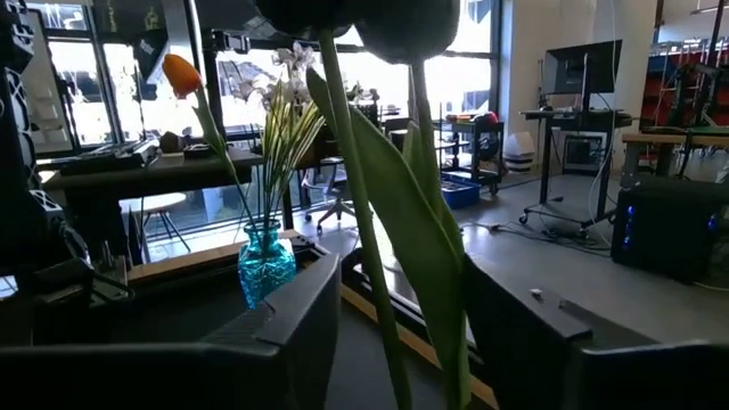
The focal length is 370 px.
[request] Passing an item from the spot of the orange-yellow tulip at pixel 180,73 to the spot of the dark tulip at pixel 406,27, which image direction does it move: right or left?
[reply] right
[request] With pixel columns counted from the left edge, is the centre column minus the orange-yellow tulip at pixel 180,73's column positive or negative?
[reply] positive
